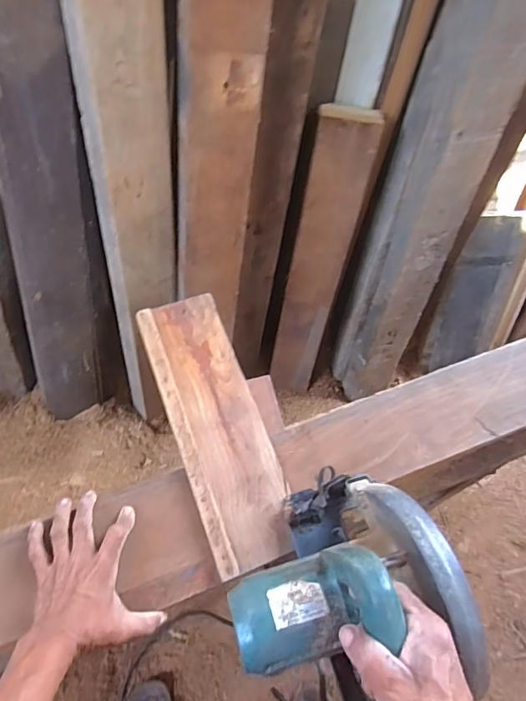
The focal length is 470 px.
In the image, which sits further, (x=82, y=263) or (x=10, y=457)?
(x=10, y=457)

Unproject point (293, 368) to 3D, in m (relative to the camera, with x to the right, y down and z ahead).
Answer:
(0.080, 0.047, 1.238)

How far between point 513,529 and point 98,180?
1.30 metres

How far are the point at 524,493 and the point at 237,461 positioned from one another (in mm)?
1021

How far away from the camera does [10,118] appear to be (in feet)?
2.28

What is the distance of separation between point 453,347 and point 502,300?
17.2 centimetres

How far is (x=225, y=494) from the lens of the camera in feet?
1.98

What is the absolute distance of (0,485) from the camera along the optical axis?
1.04 meters

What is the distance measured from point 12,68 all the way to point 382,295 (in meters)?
0.78

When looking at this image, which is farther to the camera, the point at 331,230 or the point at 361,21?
the point at 331,230

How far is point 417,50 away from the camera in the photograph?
783 mm

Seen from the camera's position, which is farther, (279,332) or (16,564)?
(279,332)

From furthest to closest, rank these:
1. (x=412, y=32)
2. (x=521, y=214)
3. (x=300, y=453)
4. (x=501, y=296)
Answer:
(x=501, y=296) > (x=521, y=214) > (x=412, y=32) > (x=300, y=453)

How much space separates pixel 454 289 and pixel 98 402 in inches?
36.21

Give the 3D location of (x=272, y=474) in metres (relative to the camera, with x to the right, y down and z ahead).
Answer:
(0.013, 0.162, 0.620)

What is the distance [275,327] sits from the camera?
1.18 meters

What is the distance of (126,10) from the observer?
0.63 metres

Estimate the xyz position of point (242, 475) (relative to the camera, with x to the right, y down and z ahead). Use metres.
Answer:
(-0.027, 0.163, 0.618)

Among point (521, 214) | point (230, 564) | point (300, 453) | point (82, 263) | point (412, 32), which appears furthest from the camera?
point (521, 214)

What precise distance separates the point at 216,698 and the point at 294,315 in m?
0.92

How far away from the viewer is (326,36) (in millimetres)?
797

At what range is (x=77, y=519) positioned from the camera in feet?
1.88

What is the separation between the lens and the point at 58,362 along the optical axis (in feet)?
3.37
